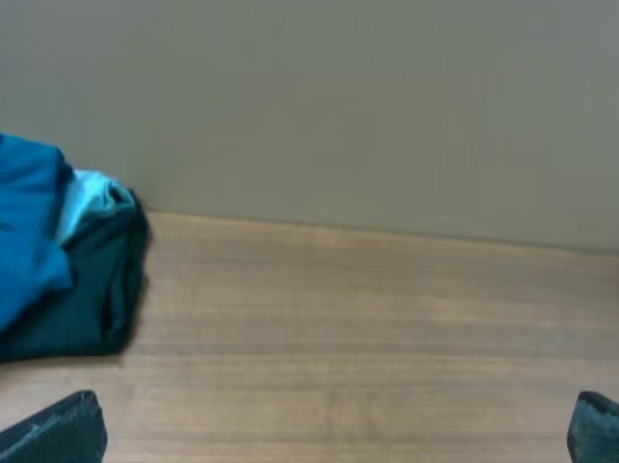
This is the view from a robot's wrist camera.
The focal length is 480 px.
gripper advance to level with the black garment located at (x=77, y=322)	0.256 m
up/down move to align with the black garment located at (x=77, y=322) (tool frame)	Down 0.160 m
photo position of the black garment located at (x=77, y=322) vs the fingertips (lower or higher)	Higher
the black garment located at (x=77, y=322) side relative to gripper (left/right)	Left
